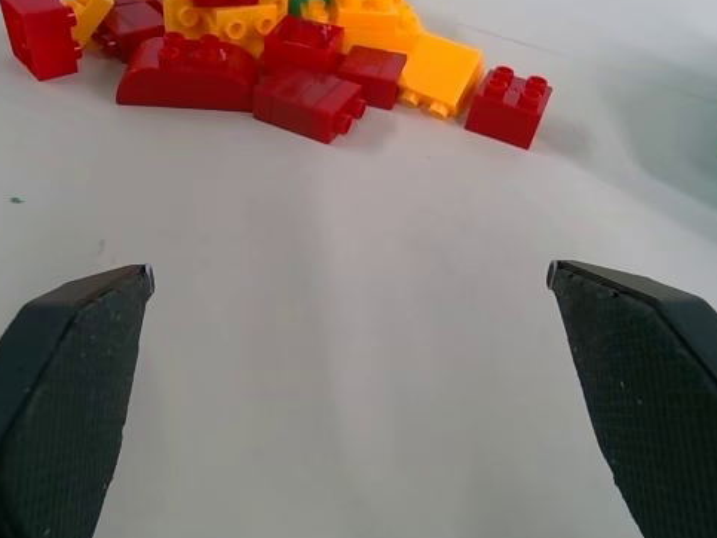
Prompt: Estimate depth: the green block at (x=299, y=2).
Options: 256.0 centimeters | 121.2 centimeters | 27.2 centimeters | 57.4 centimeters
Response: 27.2 centimeters

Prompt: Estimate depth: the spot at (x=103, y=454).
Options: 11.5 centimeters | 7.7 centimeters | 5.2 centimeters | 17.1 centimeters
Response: 7.7 centimeters

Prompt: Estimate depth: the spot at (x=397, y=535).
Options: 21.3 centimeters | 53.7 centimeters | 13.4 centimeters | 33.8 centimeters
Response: 13.4 centimeters

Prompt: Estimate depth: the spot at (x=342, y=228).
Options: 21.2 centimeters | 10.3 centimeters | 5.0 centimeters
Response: 21.2 centimeters

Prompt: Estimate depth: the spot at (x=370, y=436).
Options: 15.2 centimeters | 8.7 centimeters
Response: 15.2 centimeters

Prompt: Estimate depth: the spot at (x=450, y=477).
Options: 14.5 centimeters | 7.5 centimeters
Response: 14.5 centimeters

